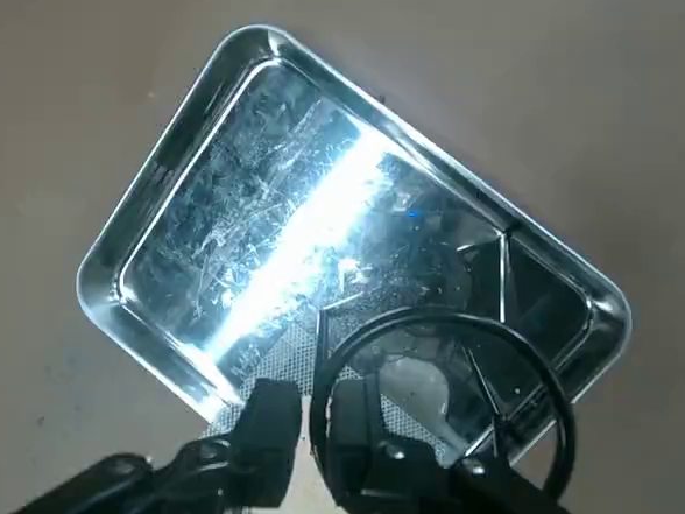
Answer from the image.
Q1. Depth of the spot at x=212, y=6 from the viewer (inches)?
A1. Approximately 10.3 in

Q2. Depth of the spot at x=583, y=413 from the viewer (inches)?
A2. Approximately 9.8 in

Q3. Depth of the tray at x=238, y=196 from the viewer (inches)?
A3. Approximately 10.7 in

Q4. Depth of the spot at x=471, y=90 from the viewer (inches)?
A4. Approximately 9.5 in

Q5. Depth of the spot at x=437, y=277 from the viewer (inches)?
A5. Approximately 10.0 in

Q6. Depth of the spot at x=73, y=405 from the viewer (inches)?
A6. Approximately 12.2 in

